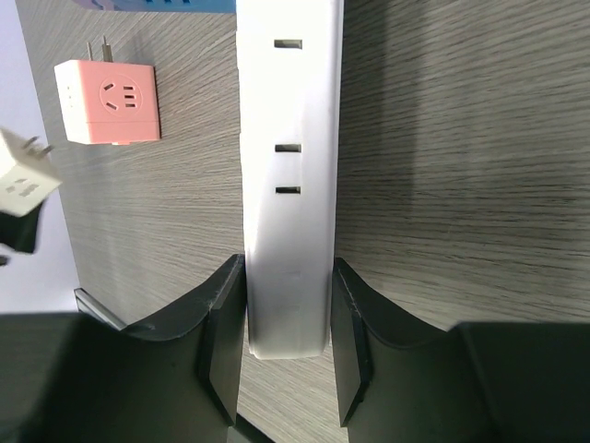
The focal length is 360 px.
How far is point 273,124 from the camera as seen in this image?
0.348ft

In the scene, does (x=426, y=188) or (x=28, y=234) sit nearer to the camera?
(x=426, y=188)

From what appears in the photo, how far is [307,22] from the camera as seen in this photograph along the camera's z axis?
0.100 m

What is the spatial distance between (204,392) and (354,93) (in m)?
0.129

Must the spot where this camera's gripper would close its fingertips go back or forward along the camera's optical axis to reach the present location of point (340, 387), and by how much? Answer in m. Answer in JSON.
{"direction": "back", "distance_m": 0.038}

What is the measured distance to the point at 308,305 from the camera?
0.124 metres

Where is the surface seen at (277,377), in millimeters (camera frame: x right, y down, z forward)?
(-13, 108, 249)

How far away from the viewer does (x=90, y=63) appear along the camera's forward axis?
255 millimetres

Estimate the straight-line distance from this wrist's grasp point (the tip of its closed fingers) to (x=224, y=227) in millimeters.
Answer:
119

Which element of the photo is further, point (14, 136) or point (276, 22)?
point (14, 136)

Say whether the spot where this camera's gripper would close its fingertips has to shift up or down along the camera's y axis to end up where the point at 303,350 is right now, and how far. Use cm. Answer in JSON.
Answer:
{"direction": "down", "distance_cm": 2.8}

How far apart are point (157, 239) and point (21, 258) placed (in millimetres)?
505

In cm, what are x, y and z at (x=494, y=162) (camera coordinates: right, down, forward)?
(6.7, -2.0, 12.1)

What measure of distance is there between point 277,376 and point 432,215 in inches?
6.57

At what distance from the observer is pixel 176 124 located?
279mm

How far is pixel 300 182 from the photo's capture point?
11.2 cm

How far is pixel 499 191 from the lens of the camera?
0.121m

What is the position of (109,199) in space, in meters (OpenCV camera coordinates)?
(-0.234, -0.027, 0.448)

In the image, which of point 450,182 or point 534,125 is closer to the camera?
point 534,125

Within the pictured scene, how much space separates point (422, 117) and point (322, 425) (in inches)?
7.42

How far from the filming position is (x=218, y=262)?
275 millimetres

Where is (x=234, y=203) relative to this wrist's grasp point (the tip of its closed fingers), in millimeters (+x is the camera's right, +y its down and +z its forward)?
(-38, -30, 92)

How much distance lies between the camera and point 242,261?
0.440ft

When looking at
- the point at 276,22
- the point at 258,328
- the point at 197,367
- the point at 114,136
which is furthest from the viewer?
the point at 114,136

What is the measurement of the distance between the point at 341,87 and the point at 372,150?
0.032 m

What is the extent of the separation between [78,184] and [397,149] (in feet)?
1.811

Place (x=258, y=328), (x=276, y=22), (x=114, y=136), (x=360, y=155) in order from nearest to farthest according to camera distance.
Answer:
(x=276, y=22) < (x=258, y=328) < (x=360, y=155) < (x=114, y=136)
